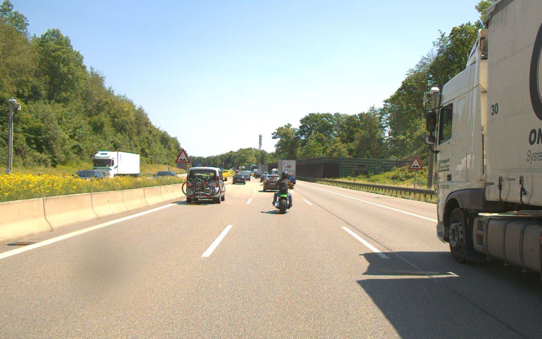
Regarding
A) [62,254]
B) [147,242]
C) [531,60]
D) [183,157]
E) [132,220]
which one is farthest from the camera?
[183,157]

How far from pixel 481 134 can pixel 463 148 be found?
2.84ft

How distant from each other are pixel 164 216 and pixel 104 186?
8.79 feet

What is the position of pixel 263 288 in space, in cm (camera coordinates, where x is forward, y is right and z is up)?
(716, -10, -156)

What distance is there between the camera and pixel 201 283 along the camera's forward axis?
293 inches

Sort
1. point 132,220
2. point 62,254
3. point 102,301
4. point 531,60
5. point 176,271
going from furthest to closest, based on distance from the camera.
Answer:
point 132,220
point 62,254
point 176,271
point 531,60
point 102,301

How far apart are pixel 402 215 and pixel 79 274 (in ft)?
49.8

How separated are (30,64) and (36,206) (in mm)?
68086

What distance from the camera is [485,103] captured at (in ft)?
27.1

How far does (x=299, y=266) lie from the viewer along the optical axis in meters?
8.76

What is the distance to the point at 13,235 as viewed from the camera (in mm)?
11505

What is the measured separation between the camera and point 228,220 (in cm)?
1769

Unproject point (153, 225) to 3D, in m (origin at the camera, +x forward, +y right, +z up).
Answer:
(15.53, -3.49, -1.59)

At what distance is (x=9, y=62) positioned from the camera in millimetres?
71685

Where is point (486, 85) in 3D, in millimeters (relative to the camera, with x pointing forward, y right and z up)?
(8225, 3469, 1281)

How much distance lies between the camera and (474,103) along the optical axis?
28.9ft

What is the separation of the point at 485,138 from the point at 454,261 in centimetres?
255

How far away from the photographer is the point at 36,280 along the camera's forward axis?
762 centimetres

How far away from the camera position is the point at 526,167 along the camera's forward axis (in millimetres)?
6987

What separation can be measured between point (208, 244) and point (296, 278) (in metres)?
4.12

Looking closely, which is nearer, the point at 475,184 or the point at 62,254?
the point at 475,184

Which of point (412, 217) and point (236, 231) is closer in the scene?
point (236, 231)

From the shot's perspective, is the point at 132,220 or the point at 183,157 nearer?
the point at 132,220
